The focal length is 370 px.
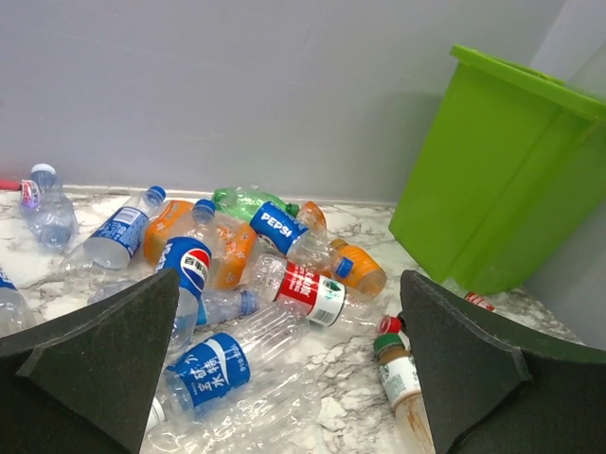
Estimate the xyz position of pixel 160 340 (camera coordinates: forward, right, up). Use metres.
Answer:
(0.130, -0.051, -0.039)

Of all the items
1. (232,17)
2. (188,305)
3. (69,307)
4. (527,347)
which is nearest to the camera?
(527,347)

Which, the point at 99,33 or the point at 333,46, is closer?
the point at 99,33

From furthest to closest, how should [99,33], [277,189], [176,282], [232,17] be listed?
[277,189] > [232,17] > [99,33] > [176,282]

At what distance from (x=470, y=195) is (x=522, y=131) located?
0.13 meters

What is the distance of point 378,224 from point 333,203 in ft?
0.36

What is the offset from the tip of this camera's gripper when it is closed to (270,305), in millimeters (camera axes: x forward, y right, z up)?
(322, -39, -74)

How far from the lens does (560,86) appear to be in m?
0.49

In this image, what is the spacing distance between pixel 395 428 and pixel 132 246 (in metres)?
0.41

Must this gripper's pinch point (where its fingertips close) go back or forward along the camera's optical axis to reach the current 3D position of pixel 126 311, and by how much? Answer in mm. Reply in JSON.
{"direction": "back", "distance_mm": 43}

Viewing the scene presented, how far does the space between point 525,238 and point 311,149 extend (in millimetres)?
431

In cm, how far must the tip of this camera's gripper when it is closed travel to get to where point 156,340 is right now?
5.3

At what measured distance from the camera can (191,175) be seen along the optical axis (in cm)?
71.4

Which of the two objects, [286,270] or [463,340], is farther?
[286,270]

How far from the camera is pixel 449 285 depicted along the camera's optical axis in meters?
0.64

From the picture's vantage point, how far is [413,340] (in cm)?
13.1

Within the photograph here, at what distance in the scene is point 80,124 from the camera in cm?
58.9

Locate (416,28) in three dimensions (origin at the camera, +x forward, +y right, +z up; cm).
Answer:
(69.2, 20.7, 38.2)

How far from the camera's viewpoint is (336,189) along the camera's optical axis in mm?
864

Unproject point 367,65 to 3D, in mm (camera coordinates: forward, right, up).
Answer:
(705, 118, 317)

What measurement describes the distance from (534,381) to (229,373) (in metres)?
0.36

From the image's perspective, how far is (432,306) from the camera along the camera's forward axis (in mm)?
112

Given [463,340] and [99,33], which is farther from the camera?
[99,33]

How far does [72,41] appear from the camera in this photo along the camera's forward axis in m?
0.52

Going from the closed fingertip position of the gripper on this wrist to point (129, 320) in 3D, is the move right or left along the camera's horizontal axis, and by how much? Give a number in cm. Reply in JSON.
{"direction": "left", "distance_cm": 4.5}

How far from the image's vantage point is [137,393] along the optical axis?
0.11m

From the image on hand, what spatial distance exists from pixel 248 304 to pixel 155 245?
0.488ft
